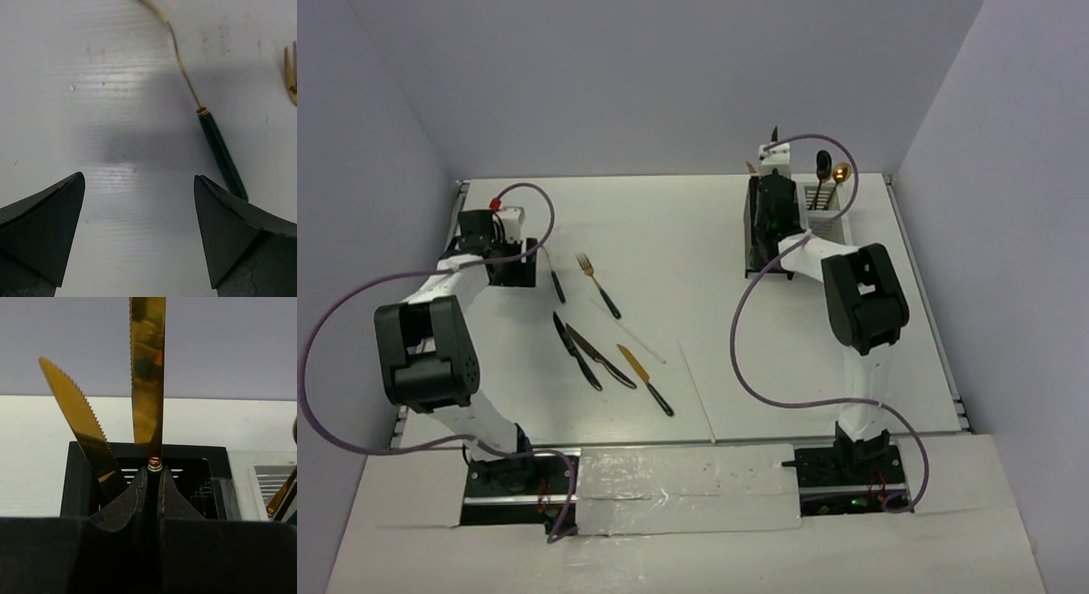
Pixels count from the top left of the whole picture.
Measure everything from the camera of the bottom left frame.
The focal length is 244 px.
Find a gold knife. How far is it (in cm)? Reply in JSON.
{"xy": [146, 372], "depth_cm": 10.4}
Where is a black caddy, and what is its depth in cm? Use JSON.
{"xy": [85, 476], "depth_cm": 14.4}
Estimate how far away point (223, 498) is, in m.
0.154
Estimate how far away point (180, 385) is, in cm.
33.7
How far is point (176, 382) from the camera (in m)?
0.331
